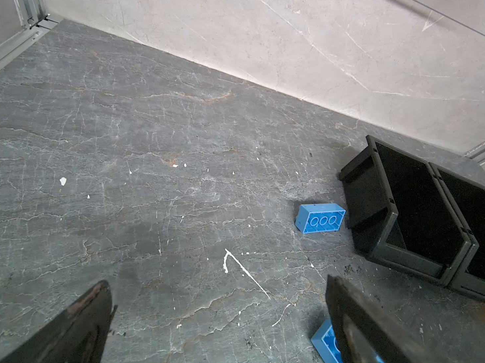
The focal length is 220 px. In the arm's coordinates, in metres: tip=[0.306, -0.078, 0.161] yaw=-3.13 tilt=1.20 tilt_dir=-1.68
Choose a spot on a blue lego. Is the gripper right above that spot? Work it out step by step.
Blue lego: at (318, 217)
Where the gripper would land: (174, 340)
Error right in the image ≈ 0.175 m
Error up in the image ≈ 0.128 m
Image right, in the arm's axes = (cos(yaw), sin(yaw)) = (cos(-3.13), sin(-3.13)) = (-1.000, -0.012)
Image up, in the arm's axes = (-sin(yaw), cos(yaw)) = (0.012, -1.000)
Move = error right × image right + error up × image up = 0.175 × (-1.000, -0.012) + 0.128 × (0.012, -1.000) = (-0.173, -0.130) m
Goal = tip + move = (0.306, -0.078) + (-0.173, -0.130) = (0.133, -0.208) m
Length of the move = √((-0.173)² + (-0.130)²) = 0.216 m
Lined up (within 0.02 m)? 0.216 ≥ 0.02, so no
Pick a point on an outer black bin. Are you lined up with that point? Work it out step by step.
Outer black bin: at (404, 224)
Where the gripper would land: (174, 340)
Error right in the image ≈ 0.361 m
Error up in the image ≈ 0.152 m
Image right, in the arm's axes = (cos(yaw), sin(yaw)) = (cos(-3.13), sin(-3.13)) = (-1.000, -0.012)
Image up, in the arm's axes = (-sin(yaw), cos(yaw)) = (0.012, -1.000)
Move = error right × image right + error up × image up = 0.361 × (-1.000, -0.012) + 0.152 × (0.012, -1.000) = (-0.359, -0.156) m
Goal = tip + move = (0.306, -0.078) + (-0.359, -0.156) = (-0.053, -0.234) m
Length of the move = √((-0.359)² + (-0.156)²) = 0.391 m
Lined up (within 0.02 m)? 0.391 ≥ 0.02, so no
